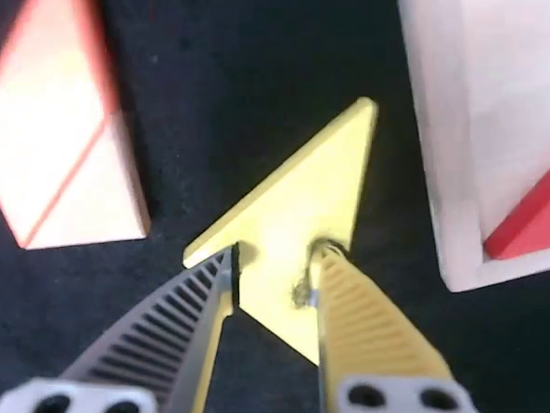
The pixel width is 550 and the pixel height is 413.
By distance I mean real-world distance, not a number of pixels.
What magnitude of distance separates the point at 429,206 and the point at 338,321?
0.143 ft

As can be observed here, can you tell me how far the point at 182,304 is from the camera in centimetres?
9.9

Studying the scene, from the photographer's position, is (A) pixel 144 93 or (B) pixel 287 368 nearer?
(A) pixel 144 93

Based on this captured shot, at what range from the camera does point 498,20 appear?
0.09 metres

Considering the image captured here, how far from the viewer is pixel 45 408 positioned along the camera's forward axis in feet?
0.23

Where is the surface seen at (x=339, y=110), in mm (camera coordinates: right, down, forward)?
(15, -23, 100)

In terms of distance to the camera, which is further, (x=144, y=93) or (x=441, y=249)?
(x=441, y=249)

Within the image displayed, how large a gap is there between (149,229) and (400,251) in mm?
71

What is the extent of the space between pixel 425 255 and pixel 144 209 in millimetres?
81

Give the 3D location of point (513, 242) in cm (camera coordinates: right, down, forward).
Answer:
(6.4, 1.0, 11.7)

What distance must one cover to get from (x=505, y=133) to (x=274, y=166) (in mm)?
56

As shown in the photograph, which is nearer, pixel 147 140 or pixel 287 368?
pixel 147 140

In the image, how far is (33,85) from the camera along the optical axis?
88 mm

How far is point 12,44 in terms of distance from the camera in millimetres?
84

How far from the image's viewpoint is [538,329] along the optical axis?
0.474 ft

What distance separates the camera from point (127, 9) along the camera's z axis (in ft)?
0.28

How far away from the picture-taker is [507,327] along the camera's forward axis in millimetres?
143
